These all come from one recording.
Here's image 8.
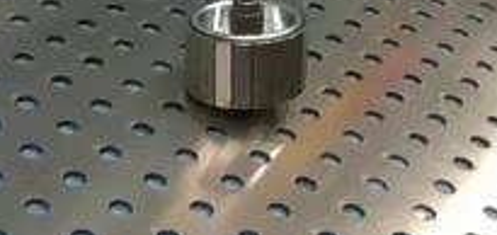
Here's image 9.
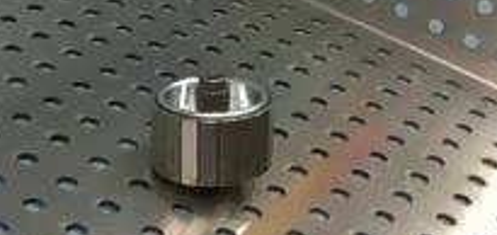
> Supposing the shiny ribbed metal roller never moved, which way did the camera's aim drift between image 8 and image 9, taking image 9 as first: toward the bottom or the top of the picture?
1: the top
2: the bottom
2
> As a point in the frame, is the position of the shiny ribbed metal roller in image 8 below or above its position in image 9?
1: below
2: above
2
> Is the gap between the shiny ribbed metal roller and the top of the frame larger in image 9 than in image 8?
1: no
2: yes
2
